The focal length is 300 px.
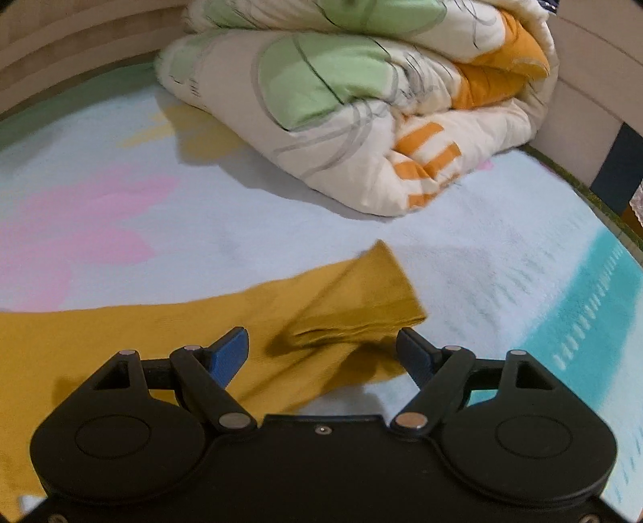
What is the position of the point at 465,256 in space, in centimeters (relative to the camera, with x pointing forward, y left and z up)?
(22.0, -10.8, 0.8)

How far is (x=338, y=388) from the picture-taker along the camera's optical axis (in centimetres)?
14.7

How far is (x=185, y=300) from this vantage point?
0.171 metres

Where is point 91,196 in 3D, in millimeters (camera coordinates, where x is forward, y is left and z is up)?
(230, 238, 71)

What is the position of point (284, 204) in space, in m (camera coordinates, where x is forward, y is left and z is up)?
(0.239, 0.035, 0.051)

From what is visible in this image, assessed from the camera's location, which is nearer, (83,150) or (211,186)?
(211,186)

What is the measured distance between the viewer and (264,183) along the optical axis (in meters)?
0.256

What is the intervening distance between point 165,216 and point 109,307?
91mm

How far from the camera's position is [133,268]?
182mm

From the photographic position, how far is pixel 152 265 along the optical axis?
18.5cm

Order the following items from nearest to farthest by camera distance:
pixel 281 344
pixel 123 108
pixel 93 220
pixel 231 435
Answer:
1. pixel 231 435
2. pixel 281 344
3. pixel 93 220
4. pixel 123 108

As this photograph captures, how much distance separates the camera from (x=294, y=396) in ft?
0.456

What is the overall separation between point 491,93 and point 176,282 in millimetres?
377

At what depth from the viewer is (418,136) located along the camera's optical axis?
0.239 metres

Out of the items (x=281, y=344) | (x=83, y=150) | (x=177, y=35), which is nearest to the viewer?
(x=281, y=344)

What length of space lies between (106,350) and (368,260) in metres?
0.172

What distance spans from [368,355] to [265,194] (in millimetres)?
160

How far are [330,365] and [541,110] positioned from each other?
0.451 meters

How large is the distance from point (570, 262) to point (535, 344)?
4.98 inches

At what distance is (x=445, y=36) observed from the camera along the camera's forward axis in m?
0.190

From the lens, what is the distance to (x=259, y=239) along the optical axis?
21.2 centimetres

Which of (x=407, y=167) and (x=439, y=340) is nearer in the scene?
(x=439, y=340)

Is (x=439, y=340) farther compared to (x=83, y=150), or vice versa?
(x=83, y=150)
